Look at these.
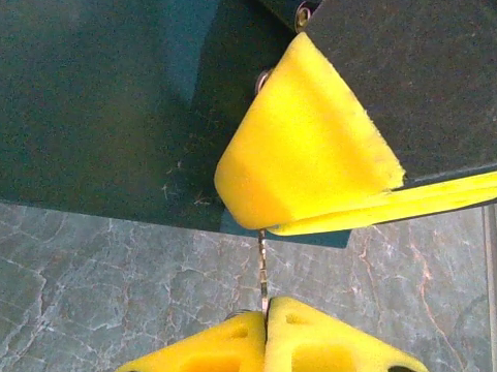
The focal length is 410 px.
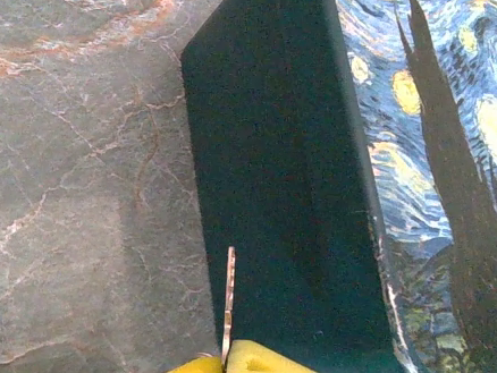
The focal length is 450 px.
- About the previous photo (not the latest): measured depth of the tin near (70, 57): 7 centimetres
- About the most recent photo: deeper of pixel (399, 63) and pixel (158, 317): pixel (158, 317)
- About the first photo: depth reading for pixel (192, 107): 9 centimetres
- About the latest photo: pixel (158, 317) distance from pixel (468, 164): 10 centimetres
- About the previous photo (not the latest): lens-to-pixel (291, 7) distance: 10 centimetres
